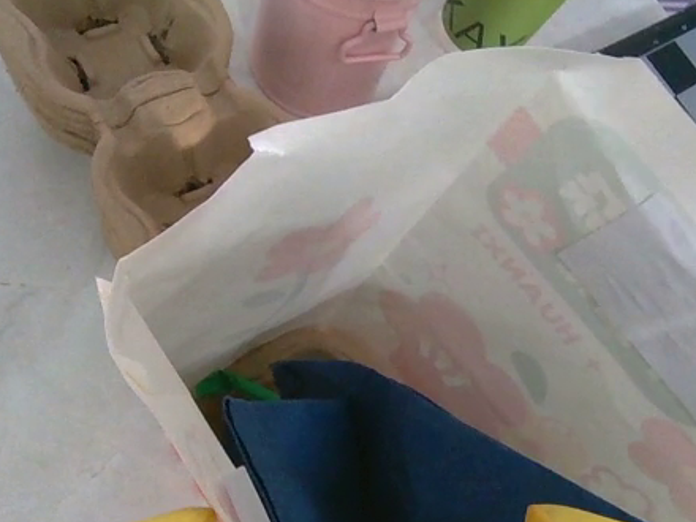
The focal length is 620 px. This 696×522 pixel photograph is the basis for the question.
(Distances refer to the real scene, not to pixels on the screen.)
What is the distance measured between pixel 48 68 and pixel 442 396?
240 millimetres

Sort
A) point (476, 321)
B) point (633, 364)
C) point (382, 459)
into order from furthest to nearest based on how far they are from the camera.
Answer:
1. point (476, 321)
2. point (382, 459)
3. point (633, 364)

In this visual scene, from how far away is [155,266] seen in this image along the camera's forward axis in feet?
0.348

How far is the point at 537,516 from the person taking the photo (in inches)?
3.26

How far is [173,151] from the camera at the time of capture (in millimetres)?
315

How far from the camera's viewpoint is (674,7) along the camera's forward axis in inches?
25.16

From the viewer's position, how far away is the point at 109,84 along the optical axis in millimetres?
347

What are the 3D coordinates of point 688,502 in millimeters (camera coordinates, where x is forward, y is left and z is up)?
(195, -112, -79)

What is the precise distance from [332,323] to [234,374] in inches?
2.30

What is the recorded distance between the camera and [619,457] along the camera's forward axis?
211 mm

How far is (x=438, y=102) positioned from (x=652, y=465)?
0.147 metres

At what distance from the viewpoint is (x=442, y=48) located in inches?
19.08

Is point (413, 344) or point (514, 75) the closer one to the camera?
point (514, 75)

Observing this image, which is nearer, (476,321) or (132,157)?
(476,321)

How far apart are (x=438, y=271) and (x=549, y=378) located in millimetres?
56

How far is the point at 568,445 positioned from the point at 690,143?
5.41 inches

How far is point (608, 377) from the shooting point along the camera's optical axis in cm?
19.1

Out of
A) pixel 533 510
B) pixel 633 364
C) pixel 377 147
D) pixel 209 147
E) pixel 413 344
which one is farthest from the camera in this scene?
pixel 209 147

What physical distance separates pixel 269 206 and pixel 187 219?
2.6 cm

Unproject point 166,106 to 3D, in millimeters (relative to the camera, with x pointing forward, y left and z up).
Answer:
(306, 87, 74)

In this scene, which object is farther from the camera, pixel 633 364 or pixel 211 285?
pixel 633 364

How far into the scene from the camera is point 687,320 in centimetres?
15.4

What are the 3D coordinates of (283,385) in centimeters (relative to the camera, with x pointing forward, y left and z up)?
(27.5, 2.8, -5.5)
